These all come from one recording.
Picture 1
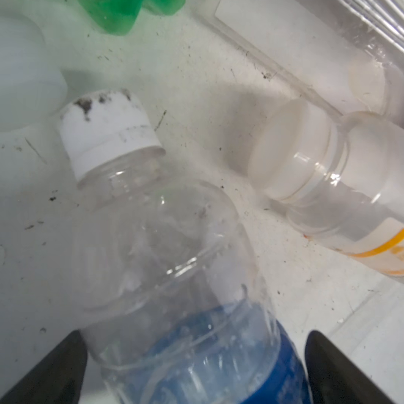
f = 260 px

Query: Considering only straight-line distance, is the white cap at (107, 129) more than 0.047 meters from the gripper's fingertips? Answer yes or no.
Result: Yes
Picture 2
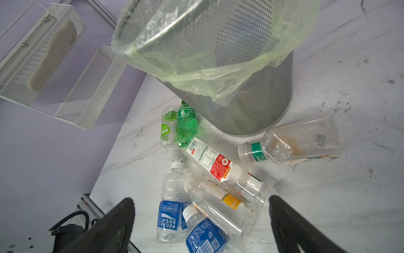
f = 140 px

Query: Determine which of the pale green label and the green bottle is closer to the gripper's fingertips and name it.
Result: pale green label
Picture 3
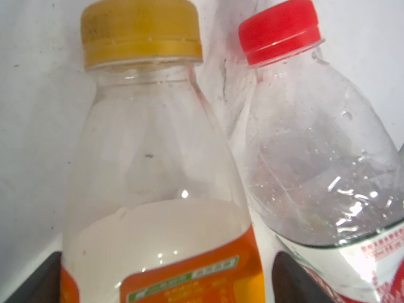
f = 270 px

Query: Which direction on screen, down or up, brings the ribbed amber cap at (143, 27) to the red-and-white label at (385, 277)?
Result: down
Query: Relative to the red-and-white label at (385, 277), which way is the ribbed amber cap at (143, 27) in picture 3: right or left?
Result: left
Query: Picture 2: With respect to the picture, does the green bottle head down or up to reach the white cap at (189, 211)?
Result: down
